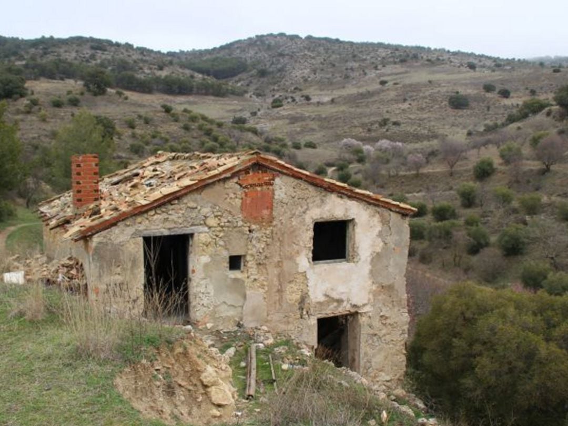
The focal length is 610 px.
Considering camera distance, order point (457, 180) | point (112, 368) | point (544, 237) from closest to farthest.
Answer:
point (112, 368) < point (544, 237) < point (457, 180)

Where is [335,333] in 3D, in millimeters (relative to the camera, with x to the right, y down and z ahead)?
(1066, 2499, 12602)

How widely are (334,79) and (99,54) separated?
3042 cm

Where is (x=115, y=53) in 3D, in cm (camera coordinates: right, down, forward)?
(-2213, -2102, 7981)

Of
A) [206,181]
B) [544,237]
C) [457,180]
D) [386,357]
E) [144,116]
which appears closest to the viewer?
[206,181]

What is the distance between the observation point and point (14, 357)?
594 centimetres

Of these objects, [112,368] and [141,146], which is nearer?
[112,368]

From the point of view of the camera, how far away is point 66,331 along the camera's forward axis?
21.5 ft

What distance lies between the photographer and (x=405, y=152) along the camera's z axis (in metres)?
42.6

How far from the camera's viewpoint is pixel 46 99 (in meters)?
44.7

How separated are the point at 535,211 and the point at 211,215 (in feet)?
76.7

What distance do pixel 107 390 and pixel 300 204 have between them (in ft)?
18.3

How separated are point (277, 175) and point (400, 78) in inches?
2476

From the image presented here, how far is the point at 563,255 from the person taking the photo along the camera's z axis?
2522 cm

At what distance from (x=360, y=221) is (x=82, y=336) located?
19.6 ft

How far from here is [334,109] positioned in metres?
59.6

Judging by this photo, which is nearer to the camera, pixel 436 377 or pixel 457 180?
pixel 436 377

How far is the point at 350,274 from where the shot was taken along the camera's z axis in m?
10.9

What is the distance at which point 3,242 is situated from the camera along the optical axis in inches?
779

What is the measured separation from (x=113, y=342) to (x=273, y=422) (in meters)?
1.83

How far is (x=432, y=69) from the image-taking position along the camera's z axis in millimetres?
74625

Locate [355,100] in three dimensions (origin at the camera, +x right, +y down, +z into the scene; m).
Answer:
(7.32, -11.51, 61.81)

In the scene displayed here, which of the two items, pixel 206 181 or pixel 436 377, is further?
pixel 436 377
